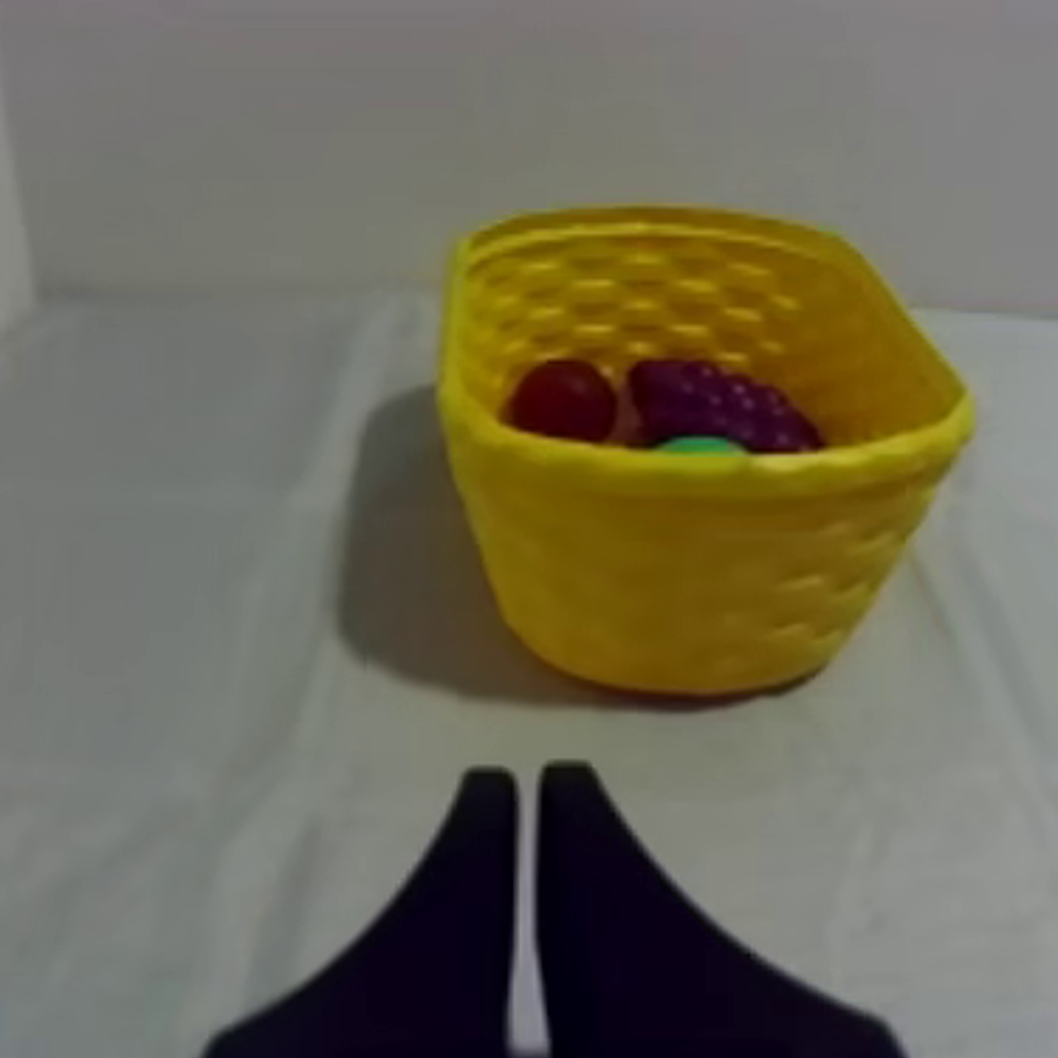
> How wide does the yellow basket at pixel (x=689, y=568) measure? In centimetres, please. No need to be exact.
17 cm
